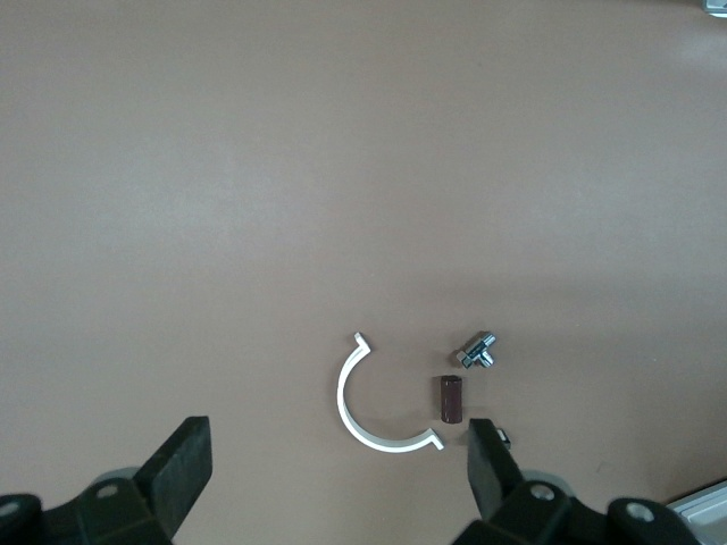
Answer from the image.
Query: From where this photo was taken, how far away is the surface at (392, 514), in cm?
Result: I'd say 64.1 cm.
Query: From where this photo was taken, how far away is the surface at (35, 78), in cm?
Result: I'd say 57.5 cm.
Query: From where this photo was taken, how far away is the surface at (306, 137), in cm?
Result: I'd say 59.3 cm.
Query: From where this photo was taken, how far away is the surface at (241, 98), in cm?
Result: I'd say 58.6 cm.
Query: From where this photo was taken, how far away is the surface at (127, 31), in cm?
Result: I'd say 57.4 cm.
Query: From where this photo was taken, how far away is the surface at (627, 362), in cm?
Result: I'd say 63.4 cm.
